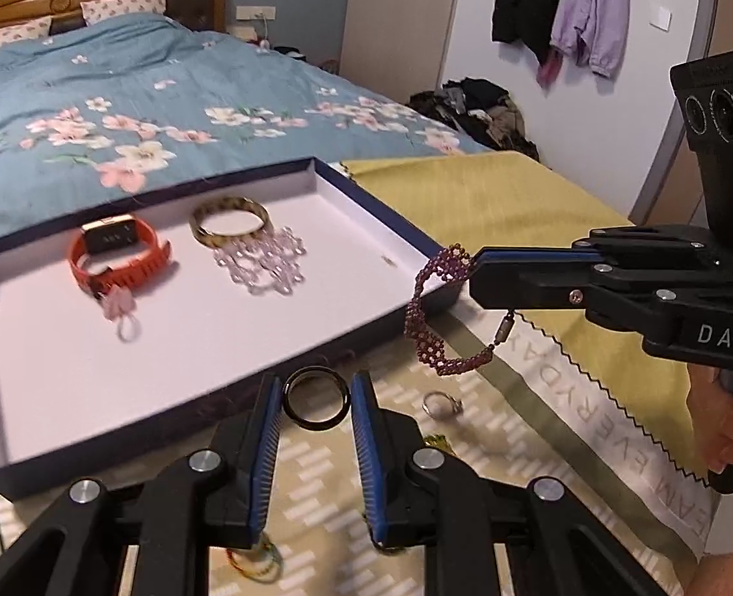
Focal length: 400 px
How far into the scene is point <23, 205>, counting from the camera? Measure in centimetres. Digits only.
34.1
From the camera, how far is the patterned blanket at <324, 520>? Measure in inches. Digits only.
6.1
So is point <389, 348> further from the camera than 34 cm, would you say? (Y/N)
N.
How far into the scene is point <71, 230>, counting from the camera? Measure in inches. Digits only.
9.0
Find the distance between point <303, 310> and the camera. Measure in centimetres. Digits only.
24.6
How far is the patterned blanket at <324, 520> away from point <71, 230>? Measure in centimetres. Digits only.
25.4
